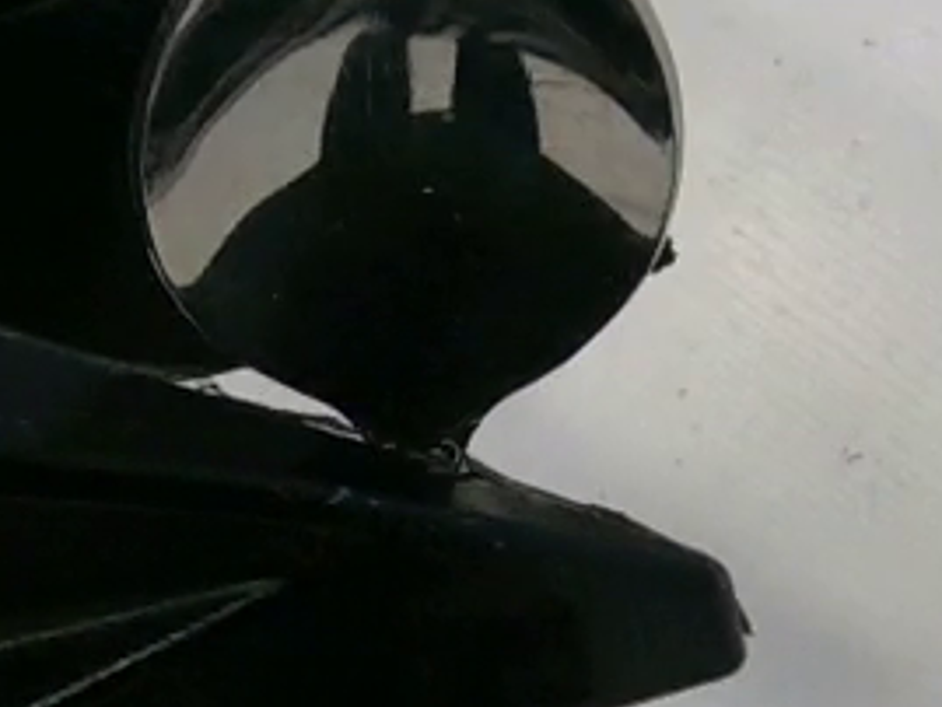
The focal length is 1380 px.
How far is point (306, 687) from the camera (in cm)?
10.3
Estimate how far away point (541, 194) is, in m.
0.105
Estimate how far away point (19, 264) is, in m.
0.151
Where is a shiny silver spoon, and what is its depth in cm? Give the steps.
Position in the image: (407, 106)
Edges: (172, 3), (653, 262)
Size in pixels = √((653 - 172)² + (262 - 3)²) = 546 px
Physical size ≈ 4.1 cm
Distance = focal length × physical size / size in pixels = 1380 × 4.1 / 546 = 10.4 cm
